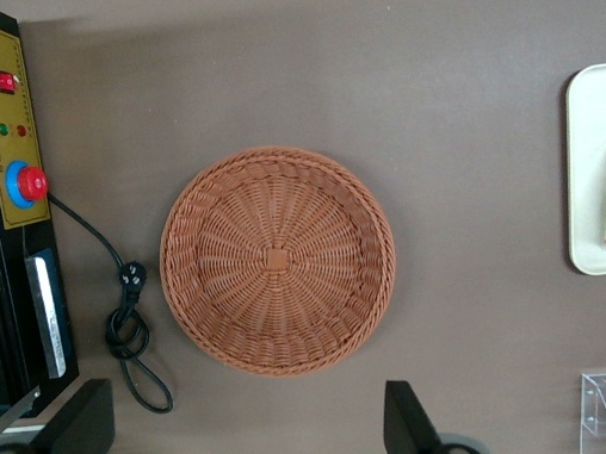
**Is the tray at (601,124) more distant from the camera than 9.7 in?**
Yep.

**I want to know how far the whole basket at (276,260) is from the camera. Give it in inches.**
Approximately 24.0 in.

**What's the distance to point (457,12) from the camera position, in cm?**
Approximately 57.6 cm.

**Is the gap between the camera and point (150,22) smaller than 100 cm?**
Yep.

